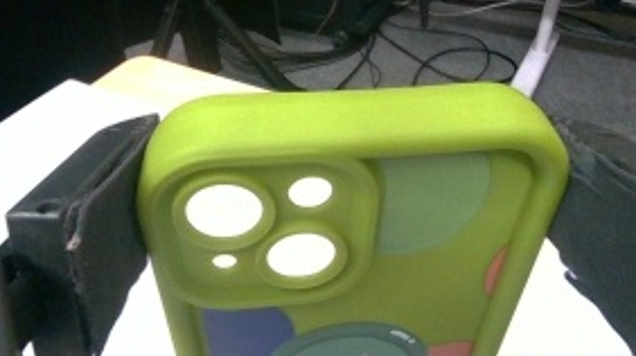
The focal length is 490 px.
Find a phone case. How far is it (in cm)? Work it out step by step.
Pixel: (348, 208)
Edge pixels: (145, 236), (542, 236)
Apparent size = 542 - 145 = 397 px
Actual size: about 6.9 cm
Depth = focal length * actual size / apparent size = 490 * 6.9 / 397 = 8.5 cm
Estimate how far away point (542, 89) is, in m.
1.467
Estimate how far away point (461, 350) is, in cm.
10.5
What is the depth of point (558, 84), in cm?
147.3
